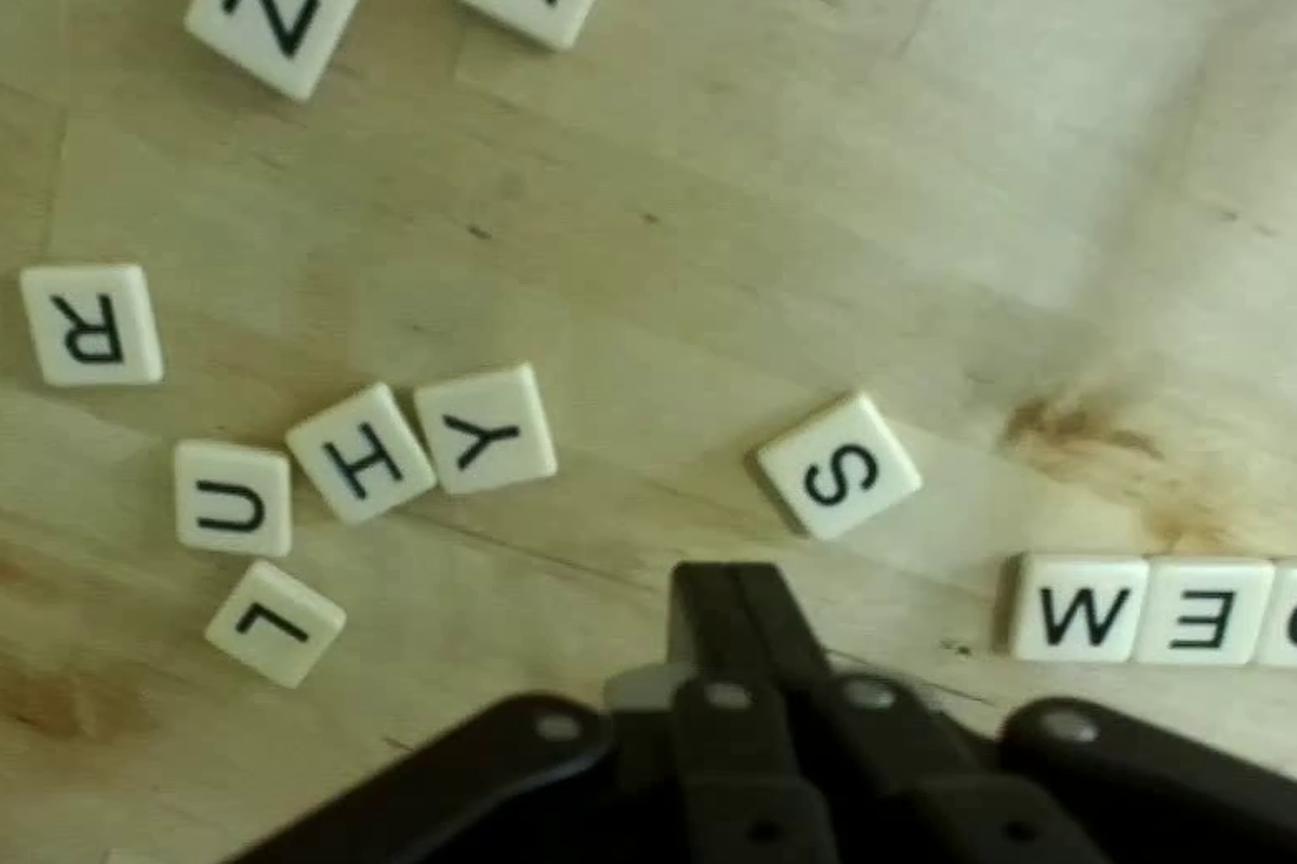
For my lab report, what is the width of the tile near [841, 469]? Answer: 19 mm.
Along the viewing direction, how far away is the tile near [841, 469]? Answer: 191 mm.
